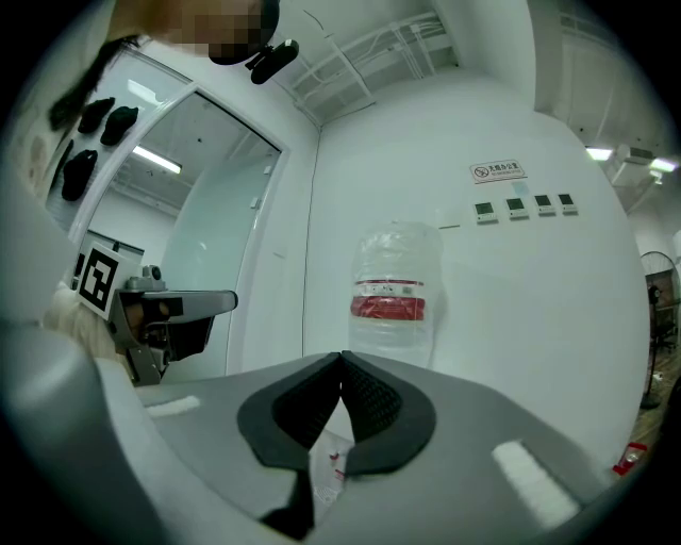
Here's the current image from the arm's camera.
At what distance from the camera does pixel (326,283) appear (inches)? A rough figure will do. 35 in.
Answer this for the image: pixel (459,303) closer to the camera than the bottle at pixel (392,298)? No.
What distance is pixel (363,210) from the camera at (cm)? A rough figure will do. 88 cm.
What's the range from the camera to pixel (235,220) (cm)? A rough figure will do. 103 cm.
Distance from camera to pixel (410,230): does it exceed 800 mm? No.
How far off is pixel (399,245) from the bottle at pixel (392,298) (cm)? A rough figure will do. 15 cm.
